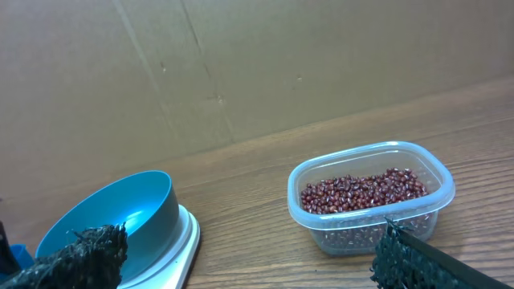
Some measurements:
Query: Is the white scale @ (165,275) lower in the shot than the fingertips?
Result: Yes
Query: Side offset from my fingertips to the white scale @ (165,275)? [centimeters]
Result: Left: 10.9 centimeters
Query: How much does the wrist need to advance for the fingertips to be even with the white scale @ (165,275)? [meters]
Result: 0.145 meters
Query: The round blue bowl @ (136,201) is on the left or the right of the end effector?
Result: Left
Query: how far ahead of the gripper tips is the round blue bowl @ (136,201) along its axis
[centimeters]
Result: 25.8 centimeters
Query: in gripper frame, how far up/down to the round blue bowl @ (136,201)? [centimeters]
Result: Down: 18.0 centimeters
